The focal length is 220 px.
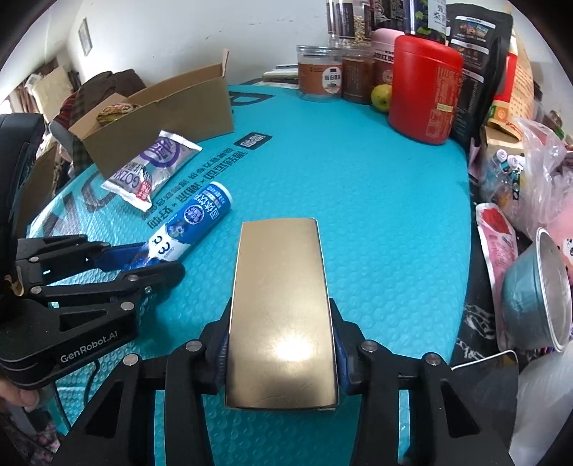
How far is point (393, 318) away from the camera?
0.379 feet

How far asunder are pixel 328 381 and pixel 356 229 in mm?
117

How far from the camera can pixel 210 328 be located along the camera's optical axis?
0.284ft

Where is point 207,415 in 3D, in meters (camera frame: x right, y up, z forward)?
(-0.043, -0.098, 0.093)

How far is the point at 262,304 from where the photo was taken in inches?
3.71

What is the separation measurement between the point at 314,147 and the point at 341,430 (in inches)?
10.31

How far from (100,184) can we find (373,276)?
15.87 inches

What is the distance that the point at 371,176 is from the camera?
7.80 inches

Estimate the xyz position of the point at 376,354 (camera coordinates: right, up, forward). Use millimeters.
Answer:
(34, -40, 68)

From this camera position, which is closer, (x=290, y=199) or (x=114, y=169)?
(x=290, y=199)

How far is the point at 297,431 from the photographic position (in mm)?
86

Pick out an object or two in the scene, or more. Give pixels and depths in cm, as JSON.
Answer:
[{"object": "gold box", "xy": [282, 308], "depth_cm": 9.3}]

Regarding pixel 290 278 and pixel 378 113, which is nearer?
pixel 290 278

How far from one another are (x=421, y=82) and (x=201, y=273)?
1.043ft

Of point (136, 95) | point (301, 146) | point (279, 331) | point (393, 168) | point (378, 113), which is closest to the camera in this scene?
point (279, 331)

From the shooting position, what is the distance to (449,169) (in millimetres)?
198

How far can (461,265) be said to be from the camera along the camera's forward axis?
128mm

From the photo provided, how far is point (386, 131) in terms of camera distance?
0.26 m
